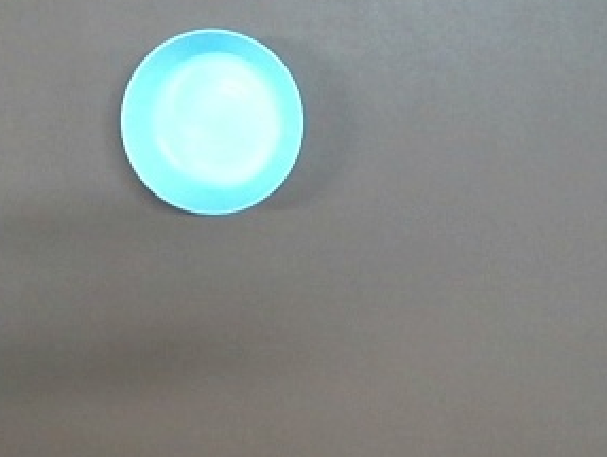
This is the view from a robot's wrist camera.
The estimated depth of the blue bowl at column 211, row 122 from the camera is 57.8 centimeters.
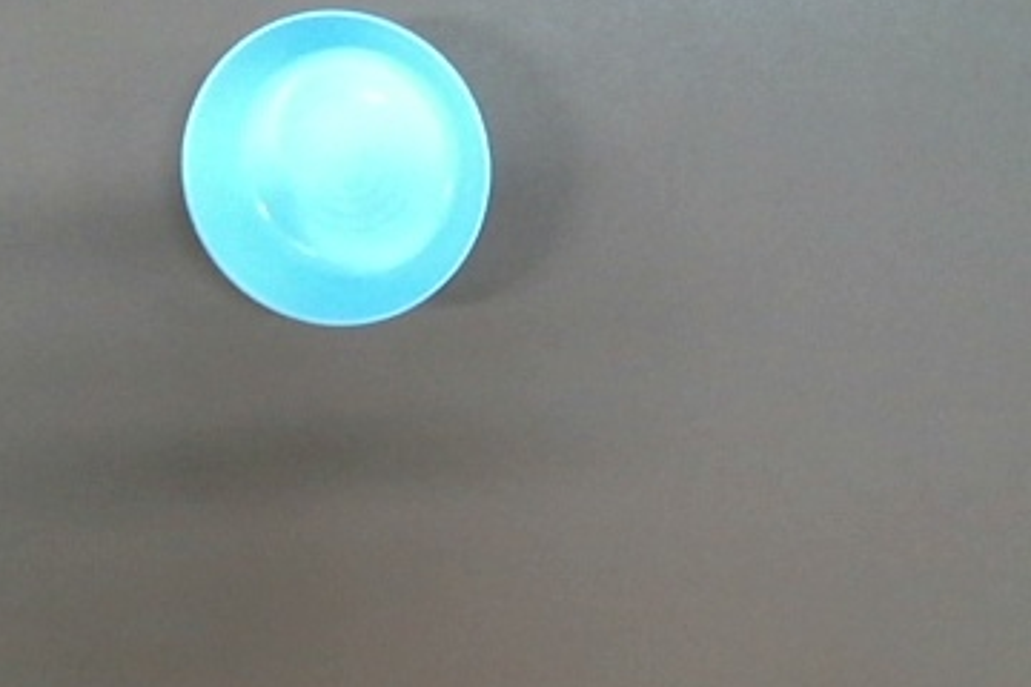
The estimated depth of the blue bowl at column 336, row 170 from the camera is 46.8 centimeters.
